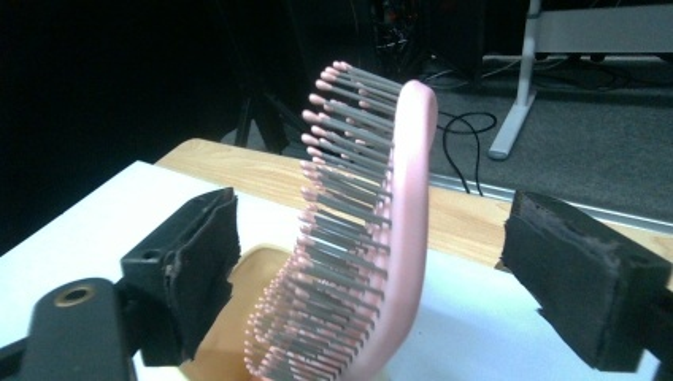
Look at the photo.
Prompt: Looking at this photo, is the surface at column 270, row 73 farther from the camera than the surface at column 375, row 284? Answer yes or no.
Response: Yes.

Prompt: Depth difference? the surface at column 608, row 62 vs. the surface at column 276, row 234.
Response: 1295 mm.

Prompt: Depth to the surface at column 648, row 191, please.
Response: 1071 mm.

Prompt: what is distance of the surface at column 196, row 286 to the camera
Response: 72 mm.

